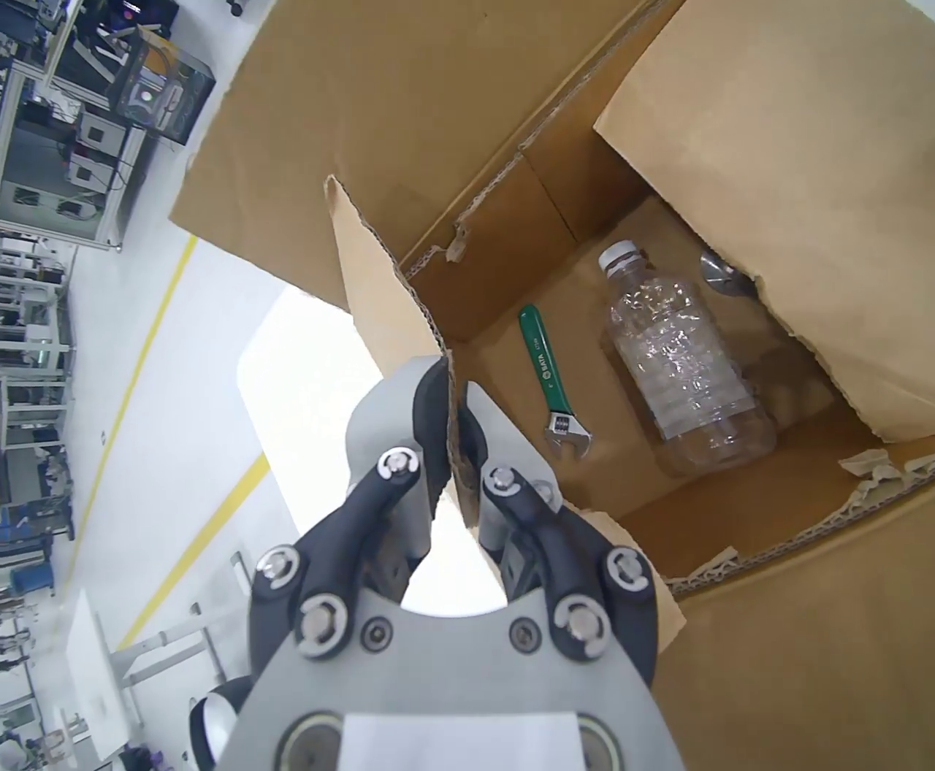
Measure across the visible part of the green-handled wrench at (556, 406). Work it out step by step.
Real size ≈ 14.6 cm
Edges: (518, 317), (578, 458)
Size in the image = √((578 − 518)² + (458 − 317)²) = 153 px
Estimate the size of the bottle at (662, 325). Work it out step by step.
Real size ≈ 18.7 cm
Edges: (621, 242), (733, 465)
Size in the image = √((733 − 621)² + (465 − 242)²) = 250 px
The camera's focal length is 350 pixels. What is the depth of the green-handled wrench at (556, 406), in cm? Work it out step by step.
Depth = focal length × real size ÷ size in the image = 350 × 14.6 ÷ 153 = 33.4 cm
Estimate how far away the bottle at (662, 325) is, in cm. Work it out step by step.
Depth = focal length × real size ÷ size in the image = 350 × 18.7 ÷ 250 = 26.2 cm
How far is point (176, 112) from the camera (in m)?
1.912
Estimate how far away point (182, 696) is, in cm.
220.3
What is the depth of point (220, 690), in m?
1.458
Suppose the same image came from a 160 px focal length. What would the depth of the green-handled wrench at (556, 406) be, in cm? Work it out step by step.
Depth = focal length × real size ÷ size in the image = 160 × 14.6 ÷ 153 = 15.3 cm
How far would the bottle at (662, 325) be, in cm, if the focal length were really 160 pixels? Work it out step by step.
Depth = focal length × real size ÷ size in the image = 160 × 18.7 ÷ 250 = 12.0 cm
